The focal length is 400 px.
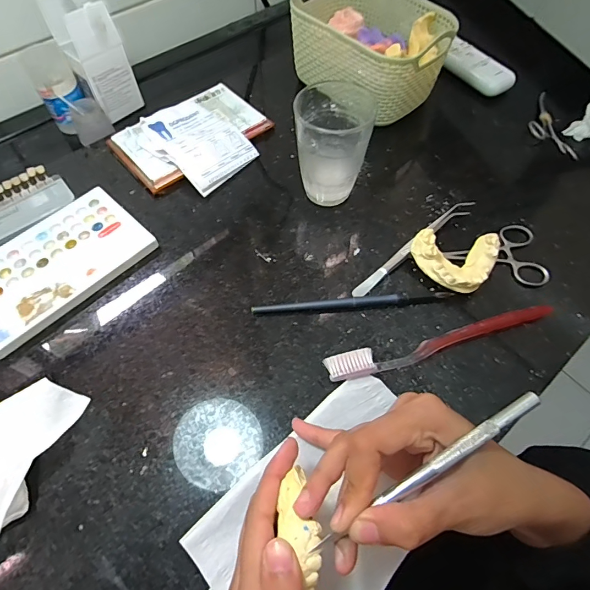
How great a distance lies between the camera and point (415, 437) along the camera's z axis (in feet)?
0.679

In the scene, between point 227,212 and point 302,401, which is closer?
point 302,401

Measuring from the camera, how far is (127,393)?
300mm

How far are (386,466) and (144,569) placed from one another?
16.3 centimetres

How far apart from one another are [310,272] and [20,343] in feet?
0.793

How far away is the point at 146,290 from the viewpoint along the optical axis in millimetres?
343

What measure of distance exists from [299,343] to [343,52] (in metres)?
0.301

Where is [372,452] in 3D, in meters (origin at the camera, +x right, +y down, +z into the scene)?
(0.039, 0.078, 0.198)

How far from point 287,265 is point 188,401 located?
14.3 cm

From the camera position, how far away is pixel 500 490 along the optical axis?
211 millimetres

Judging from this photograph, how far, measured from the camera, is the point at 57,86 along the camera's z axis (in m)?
0.419

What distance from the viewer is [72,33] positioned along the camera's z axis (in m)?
0.394

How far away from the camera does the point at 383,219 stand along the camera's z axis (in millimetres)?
383

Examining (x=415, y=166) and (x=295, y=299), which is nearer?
(x=295, y=299)

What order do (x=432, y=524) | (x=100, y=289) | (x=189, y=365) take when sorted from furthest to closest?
(x=100, y=289)
(x=189, y=365)
(x=432, y=524)

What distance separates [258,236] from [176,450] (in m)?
0.194

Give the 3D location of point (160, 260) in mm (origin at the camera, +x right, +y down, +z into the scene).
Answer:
(-121, -32, 360)

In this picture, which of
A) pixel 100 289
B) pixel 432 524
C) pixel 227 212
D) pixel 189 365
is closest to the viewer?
pixel 432 524

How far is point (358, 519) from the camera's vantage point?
0.631ft

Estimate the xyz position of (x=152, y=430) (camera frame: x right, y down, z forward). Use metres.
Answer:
(-0.103, 0.098, 0.287)

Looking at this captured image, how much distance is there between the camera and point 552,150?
44.1 centimetres

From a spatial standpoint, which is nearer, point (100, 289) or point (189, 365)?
point (189, 365)

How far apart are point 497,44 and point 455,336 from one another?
550 millimetres
